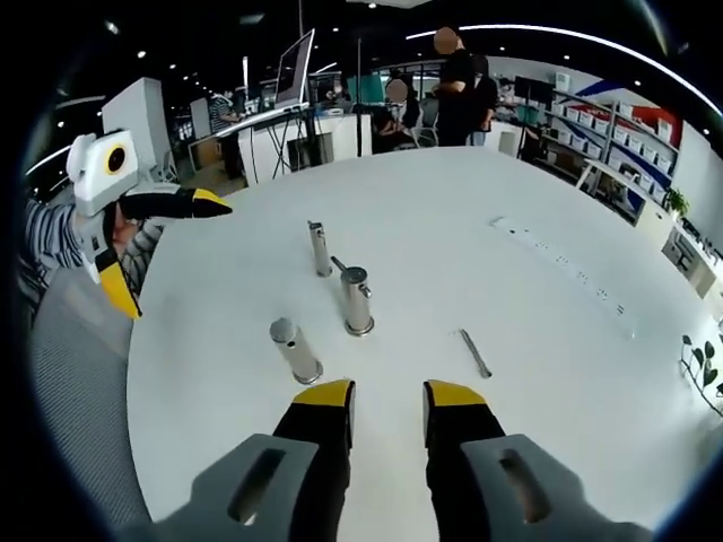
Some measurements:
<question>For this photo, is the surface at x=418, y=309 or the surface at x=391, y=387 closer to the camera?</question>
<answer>The surface at x=391, y=387.</answer>
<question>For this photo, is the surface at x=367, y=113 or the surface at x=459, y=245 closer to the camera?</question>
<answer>The surface at x=459, y=245.</answer>
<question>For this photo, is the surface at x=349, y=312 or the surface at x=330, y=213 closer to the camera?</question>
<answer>The surface at x=349, y=312.</answer>
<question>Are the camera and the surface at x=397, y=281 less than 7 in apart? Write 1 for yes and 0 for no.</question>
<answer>0</answer>
